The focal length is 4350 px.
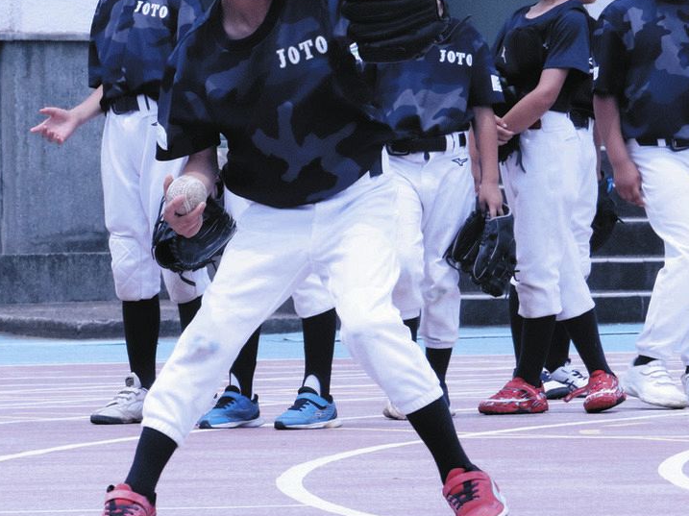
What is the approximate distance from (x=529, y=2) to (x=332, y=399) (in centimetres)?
2073

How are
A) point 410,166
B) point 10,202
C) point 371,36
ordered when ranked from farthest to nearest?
point 10,202, point 410,166, point 371,36

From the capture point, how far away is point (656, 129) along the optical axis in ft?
64.8

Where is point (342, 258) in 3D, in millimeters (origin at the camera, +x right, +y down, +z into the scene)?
(-6, 3, 12659)

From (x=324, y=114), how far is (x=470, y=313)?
1938 centimetres

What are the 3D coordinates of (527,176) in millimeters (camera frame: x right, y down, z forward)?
(818, -366, 19528)

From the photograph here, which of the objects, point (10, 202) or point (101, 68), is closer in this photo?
point (101, 68)

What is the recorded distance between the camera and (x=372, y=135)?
1298cm

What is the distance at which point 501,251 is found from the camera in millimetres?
18327

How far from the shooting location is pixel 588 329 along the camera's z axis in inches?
797

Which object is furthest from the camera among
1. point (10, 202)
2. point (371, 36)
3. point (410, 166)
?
point (10, 202)

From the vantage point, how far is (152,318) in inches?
770

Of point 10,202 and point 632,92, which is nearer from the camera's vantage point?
point 632,92

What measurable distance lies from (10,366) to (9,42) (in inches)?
343

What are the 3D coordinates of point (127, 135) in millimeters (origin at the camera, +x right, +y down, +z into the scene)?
(-944, -535, 18919)

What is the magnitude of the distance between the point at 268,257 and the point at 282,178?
25cm

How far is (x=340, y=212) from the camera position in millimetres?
12759

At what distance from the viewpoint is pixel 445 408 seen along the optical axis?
12.6 metres

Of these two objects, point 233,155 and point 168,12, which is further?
point 168,12

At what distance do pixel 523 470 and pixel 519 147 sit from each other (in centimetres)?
429

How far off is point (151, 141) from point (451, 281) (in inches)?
56.3

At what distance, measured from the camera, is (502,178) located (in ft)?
65.5

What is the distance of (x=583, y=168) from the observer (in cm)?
1997
